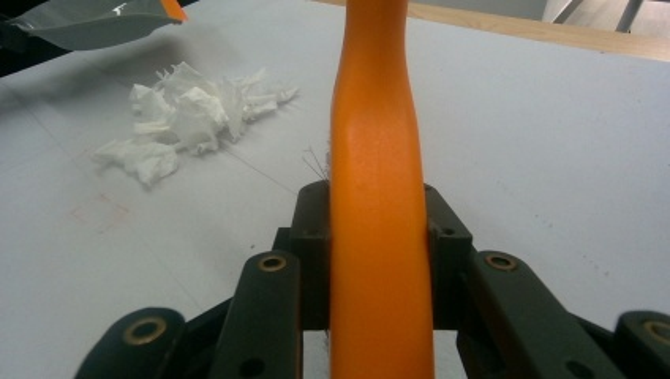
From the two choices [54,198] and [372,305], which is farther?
[54,198]

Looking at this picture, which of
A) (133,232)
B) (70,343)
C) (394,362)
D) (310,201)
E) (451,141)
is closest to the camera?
(394,362)

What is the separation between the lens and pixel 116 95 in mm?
381

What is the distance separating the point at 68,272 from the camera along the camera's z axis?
0.719 ft

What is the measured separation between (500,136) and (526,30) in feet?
0.76

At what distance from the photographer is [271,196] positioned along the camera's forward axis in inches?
9.68

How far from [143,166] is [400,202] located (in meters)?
0.27

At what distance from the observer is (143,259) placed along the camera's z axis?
0.22 meters

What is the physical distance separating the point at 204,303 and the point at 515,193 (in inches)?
7.98

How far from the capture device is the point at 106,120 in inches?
13.63

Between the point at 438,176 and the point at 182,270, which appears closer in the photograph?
the point at 182,270

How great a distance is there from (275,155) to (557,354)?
24.7cm

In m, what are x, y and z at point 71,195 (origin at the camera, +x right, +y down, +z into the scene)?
(-0.210, 0.005, 0.272)

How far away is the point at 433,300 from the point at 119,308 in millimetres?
193

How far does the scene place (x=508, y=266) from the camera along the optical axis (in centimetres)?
7.0

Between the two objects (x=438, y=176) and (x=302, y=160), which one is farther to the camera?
(x=302, y=160)

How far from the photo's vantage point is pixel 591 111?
269 millimetres

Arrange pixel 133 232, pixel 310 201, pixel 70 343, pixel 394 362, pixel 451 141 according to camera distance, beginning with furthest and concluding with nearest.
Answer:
pixel 451 141, pixel 133 232, pixel 70 343, pixel 310 201, pixel 394 362

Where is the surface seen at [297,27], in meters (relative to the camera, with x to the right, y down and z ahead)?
(-0.048, -0.213, 0.451)

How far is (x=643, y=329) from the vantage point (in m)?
0.06

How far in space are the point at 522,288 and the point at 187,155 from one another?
0.28 m

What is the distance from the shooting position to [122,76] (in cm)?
41.3

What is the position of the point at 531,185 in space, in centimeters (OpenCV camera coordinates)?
(13.0, -0.2, 22.5)
